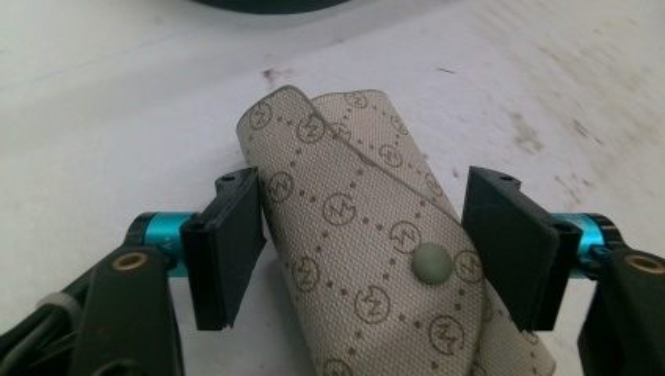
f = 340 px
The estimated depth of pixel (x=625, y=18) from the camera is 21.0cm.
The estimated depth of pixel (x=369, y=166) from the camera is 8.9cm.
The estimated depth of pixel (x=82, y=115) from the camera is 12.6cm.
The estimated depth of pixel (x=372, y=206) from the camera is 8.6cm.
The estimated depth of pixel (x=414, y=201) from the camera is 8.7cm.
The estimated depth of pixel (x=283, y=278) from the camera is 11.1cm.
